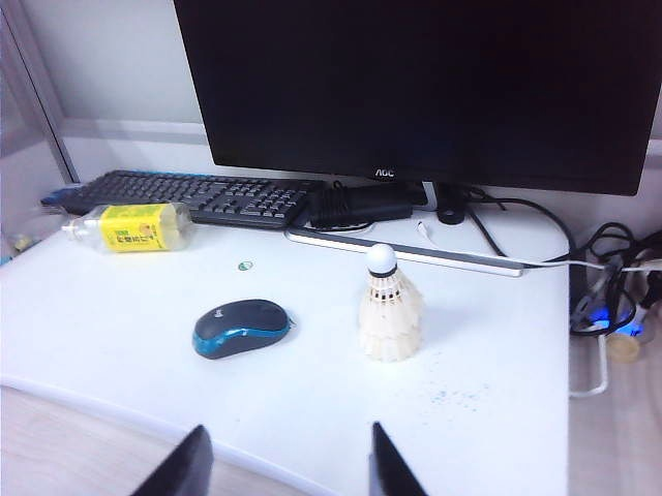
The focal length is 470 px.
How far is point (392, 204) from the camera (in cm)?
65.8
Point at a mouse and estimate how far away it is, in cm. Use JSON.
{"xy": [235, 328], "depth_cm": 46.0}
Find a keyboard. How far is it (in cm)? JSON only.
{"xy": [251, 202], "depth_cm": 70.5}
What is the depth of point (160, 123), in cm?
82.4
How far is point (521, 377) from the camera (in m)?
0.41
